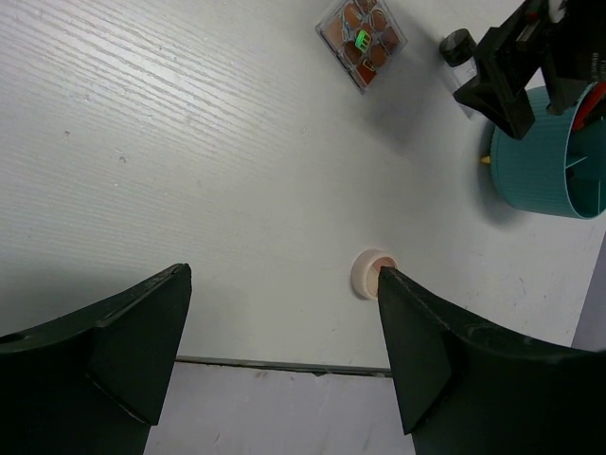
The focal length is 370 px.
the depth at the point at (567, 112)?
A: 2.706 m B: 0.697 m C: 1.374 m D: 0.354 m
D
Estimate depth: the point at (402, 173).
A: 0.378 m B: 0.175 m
A
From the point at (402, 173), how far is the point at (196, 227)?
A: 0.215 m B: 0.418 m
A
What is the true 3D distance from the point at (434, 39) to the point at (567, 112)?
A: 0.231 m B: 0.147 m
B
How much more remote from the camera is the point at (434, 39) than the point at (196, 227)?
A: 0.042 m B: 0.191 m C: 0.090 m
C
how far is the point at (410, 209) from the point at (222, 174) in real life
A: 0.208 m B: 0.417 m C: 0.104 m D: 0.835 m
A
